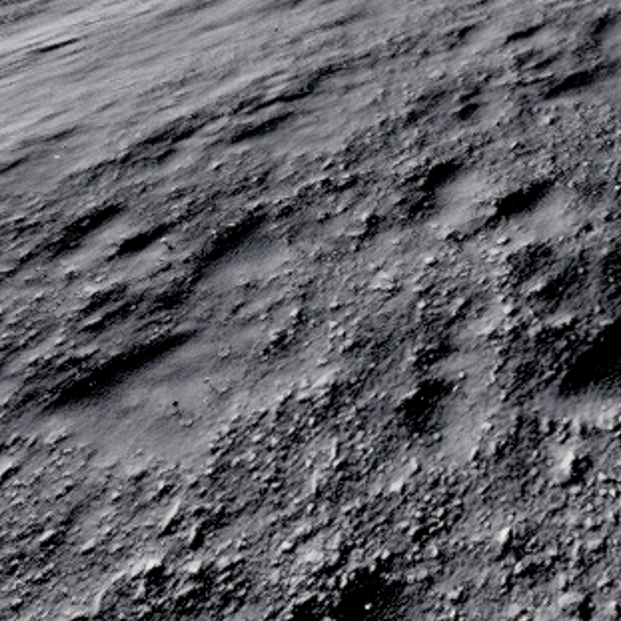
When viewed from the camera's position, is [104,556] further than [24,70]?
No

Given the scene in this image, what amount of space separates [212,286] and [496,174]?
116 inches

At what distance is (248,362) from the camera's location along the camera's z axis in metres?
5.40

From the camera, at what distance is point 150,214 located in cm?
775

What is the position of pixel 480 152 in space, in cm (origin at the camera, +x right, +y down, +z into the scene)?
(181, -168, 643)

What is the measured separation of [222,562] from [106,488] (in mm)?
1183

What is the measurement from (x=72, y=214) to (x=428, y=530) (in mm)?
6251

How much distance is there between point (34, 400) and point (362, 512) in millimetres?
3201

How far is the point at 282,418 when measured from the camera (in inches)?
192

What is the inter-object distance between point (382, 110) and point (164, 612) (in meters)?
5.82

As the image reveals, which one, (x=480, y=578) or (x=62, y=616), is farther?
(x=62, y=616)

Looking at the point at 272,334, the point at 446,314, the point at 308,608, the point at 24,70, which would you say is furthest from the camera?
the point at 24,70

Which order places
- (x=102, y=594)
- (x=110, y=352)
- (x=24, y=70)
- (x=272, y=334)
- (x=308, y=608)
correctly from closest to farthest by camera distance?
(x=308, y=608), (x=102, y=594), (x=272, y=334), (x=110, y=352), (x=24, y=70)

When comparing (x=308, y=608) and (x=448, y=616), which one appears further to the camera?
(x=308, y=608)

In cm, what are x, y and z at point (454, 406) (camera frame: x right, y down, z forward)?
(99, 63, 438)

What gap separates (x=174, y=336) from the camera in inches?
235

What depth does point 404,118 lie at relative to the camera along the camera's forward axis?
7.50 metres

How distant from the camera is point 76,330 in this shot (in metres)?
6.53

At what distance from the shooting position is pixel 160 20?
1580 centimetres

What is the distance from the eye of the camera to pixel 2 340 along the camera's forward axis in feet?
22.4

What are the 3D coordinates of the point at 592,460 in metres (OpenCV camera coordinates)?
(1.68, 0.88, 3.75)

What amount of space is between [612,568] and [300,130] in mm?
6265

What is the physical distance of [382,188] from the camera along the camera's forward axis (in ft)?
21.5
